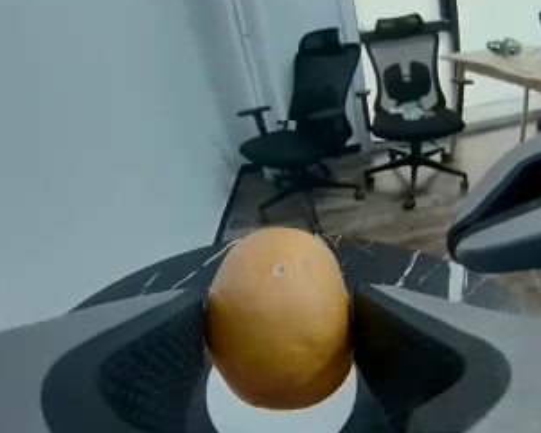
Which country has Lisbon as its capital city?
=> Lisbon is the capital of Portugal.
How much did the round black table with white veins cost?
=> The photo can't show what the table cost, so I can't tell.
Which is at less depth: the surface at x=475, y=70 or the surface at x=47, y=117?
=> The surface at x=47, y=117
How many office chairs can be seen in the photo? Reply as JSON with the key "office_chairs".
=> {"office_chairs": 2}
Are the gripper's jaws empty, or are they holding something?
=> Holding something
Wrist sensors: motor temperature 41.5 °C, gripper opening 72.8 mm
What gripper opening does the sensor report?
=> 72.8 mm
Between the food at x=279, y=313 and the surface at x=85, y=191, what's the distance in cm? Round it.
=> 82 centimetres
In this picture, how far from the camera is the food at x=279, y=313 in cm? Round it.
=> 8 centimetres
If I'm looking through this camera, how far away is the surface at x=507, y=114 in cm? Round it.
=> 174 centimetres
